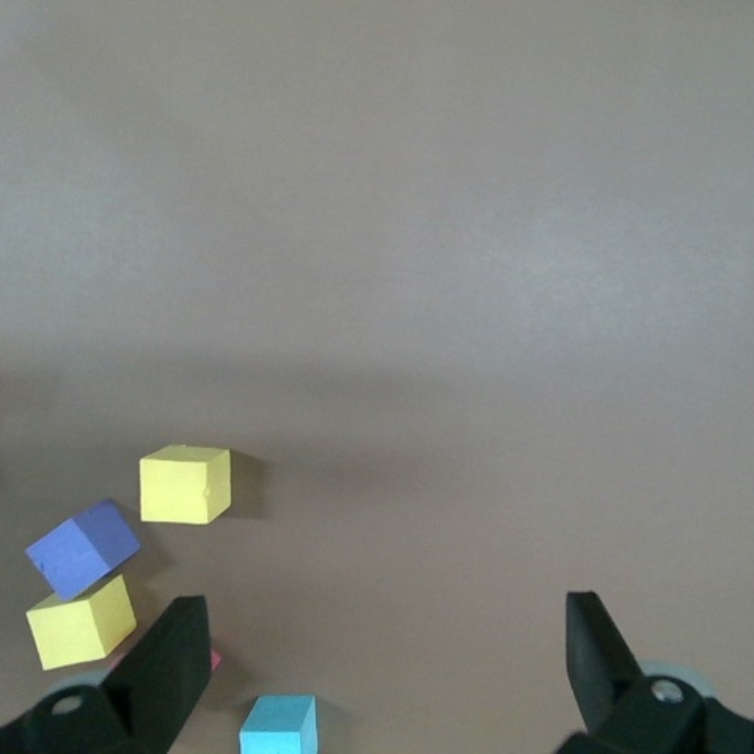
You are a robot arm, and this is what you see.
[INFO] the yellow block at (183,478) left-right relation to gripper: left
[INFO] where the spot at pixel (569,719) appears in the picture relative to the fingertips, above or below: below
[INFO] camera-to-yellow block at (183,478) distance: 0.546 meters
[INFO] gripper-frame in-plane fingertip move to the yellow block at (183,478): left 0.207 meters, then down 0.073 meters
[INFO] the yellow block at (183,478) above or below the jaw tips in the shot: above
